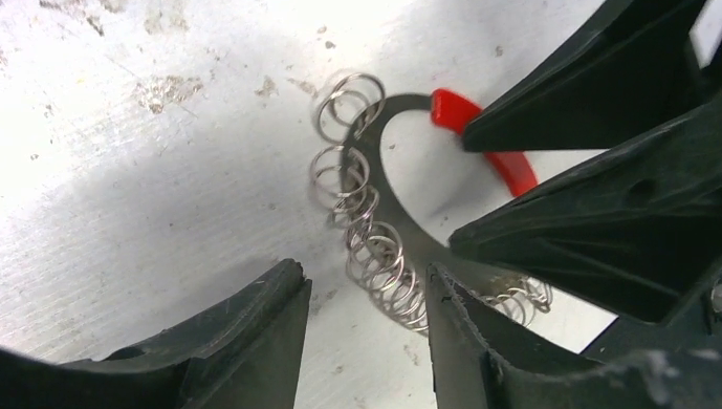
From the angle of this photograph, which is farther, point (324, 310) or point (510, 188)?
point (510, 188)

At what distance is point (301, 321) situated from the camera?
13.7 centimetres

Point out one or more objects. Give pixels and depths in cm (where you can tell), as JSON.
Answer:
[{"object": "red segment", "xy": [508, 166], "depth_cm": 23.5}, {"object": "wire rings", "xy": [383, 260]}]

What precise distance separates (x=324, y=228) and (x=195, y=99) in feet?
0.228

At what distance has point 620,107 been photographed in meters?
0.178

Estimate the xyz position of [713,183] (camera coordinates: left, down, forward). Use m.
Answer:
(-0.080, -0.005, 0.099)

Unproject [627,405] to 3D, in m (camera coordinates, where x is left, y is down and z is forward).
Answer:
(-0.020, 0.015, 0.032)

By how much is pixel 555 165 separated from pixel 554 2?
8.9 centimetres

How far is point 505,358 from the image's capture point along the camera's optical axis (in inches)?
2.77

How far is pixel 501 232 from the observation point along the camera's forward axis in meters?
0.158

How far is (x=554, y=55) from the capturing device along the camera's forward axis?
0.177 m

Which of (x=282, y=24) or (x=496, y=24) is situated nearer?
(x=282, y=24)

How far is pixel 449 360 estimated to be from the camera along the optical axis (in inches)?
3.75

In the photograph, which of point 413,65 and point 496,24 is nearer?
point 413,65

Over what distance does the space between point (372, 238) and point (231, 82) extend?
0.086 meters

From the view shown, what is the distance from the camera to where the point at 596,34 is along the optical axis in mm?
160

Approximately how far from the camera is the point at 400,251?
21.0 cm

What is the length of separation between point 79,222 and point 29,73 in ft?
0.154
